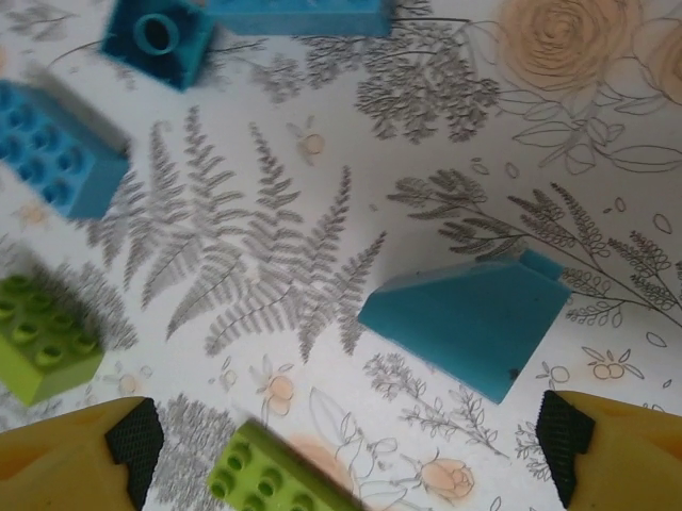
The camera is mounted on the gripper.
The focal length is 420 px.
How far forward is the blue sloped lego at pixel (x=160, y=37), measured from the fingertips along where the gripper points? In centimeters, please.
10.7 centimeters.
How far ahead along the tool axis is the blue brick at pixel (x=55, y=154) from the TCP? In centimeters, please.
10.0 centimeters.
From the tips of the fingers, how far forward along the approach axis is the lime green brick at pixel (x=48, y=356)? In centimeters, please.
7.4 centimeters.
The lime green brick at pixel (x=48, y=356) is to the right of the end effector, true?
Nope.
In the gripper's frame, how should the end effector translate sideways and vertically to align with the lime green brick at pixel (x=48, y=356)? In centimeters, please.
12.8 centimeters left, 4.3 centimeters down.
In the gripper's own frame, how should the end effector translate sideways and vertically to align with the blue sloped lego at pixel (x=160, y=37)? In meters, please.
0.070 meters left, 0.080 meters up.
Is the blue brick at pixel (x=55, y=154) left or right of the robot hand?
Left.
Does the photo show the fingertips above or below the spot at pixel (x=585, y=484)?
Above.
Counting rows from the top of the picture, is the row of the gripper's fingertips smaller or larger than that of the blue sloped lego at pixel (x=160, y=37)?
Larger.
